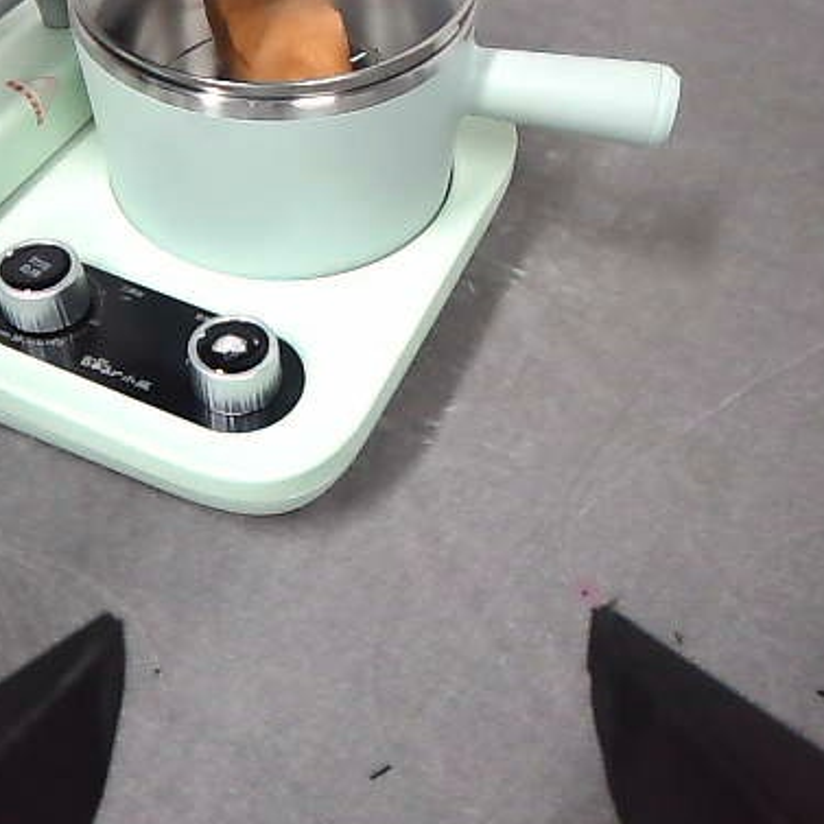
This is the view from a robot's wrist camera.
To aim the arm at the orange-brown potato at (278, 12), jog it 1.1 inches left and 3.0 inches up.
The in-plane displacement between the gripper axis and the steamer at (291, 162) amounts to 0.9 inches left and 1.0 inches up.
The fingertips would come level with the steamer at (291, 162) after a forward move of 10.2 inches.
